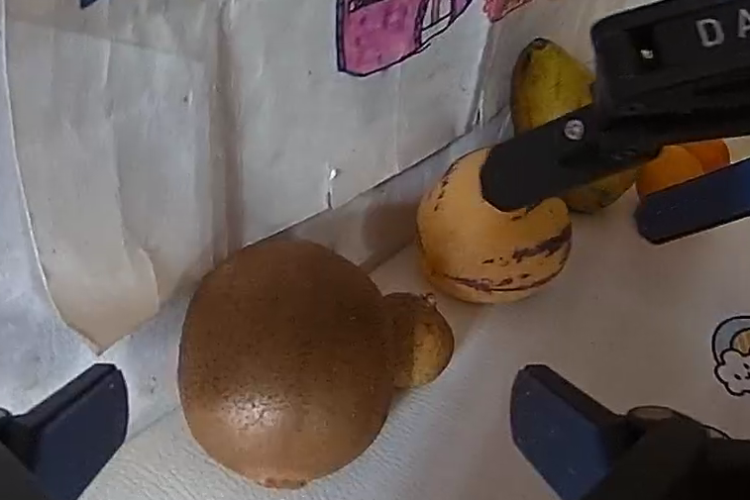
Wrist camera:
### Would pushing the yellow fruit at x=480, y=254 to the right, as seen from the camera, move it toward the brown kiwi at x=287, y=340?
no

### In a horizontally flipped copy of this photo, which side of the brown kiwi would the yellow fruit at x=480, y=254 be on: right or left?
left

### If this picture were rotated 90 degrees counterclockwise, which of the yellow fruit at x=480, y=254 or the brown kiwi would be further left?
the yellow fruit

